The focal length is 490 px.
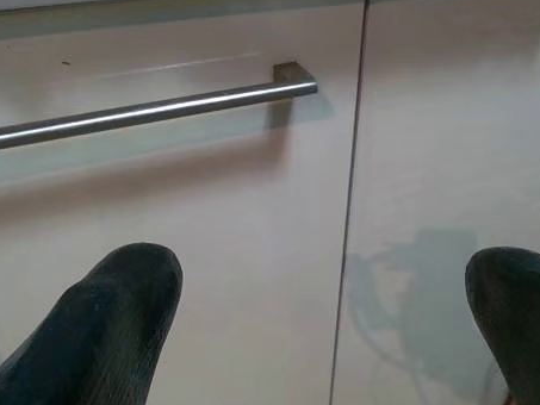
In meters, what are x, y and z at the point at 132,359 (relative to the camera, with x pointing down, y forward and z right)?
(0.025, 0.076, -0.021)

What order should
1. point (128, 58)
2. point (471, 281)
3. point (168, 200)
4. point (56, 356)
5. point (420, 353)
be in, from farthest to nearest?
point (420, 353) → point (168, 200) → point (128, 58) → point (471, 281) → point (56, 356)

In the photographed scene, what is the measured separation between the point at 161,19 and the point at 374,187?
0.201 meters

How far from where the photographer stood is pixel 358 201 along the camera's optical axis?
14.70 inches

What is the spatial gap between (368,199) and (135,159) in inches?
7.13

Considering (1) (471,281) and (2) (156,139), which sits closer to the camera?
(1) (471,281)

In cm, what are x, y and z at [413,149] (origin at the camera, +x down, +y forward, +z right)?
(-3.9, 36.0, 10.7)

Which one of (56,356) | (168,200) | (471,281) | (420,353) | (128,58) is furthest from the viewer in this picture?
(420,353)

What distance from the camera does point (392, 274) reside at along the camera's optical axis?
1.467ft

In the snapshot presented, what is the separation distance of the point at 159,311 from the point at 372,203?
0.309 m

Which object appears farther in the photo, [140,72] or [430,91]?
[430,91]

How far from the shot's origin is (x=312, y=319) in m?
0.447

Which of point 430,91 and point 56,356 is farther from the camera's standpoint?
point 430,91

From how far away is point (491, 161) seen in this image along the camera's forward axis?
0.398 m

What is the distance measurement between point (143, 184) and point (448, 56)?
216mm

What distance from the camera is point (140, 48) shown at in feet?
0.819

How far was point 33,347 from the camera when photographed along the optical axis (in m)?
0.064

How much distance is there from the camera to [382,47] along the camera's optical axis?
300 mm

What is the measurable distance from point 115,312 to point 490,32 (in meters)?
0.330

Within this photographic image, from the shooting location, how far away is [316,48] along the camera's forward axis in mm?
285

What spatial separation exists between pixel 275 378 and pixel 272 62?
33.0 cm

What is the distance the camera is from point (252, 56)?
0.901 ft

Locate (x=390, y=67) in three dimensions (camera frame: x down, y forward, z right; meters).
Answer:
(-0.086, 0.311, 0.078)
